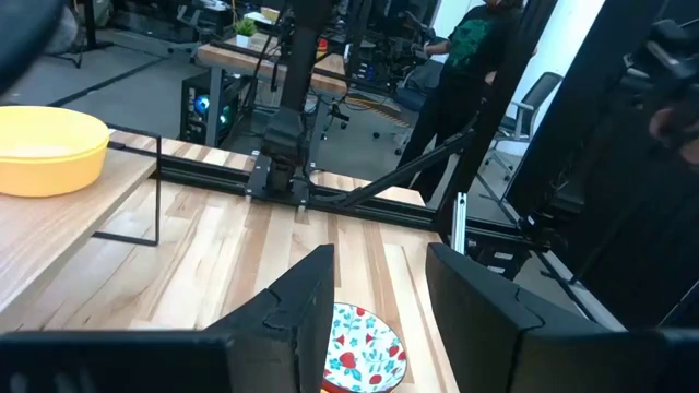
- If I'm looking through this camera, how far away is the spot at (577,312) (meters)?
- From the lens, the spot at (577,312) is about 2.107 meters away.
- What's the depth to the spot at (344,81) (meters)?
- The distance between the lens and the spot at (344,81) is 1.928 meters.
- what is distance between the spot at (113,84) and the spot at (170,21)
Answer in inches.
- A straight line from the spot at (113,84) to the spot at (170,21) would be 65.0 inches long.
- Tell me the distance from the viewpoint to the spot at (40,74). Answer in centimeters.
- From the lens, the spot at (40,74) is about 291.9 centimeters away.
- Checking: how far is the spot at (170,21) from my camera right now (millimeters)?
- In camera coordinates, the spot at (170,21) has a depth of 4320 millimeters.
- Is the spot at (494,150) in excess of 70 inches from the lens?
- Yes
